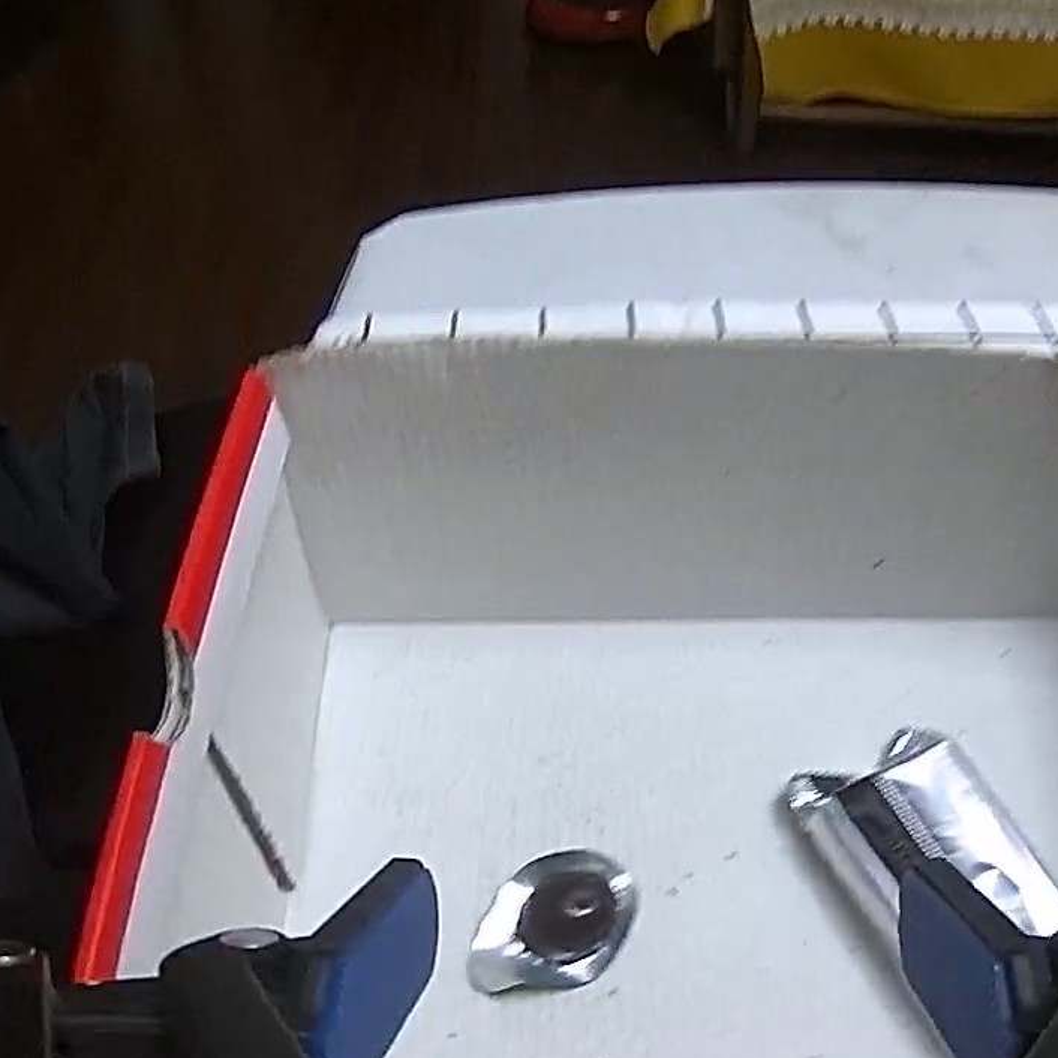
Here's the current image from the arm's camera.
| distance from camera to the small round silver foil snack | 29.3 centimetres |
| the small round silver foil snack real width | 3.7 centimetres |
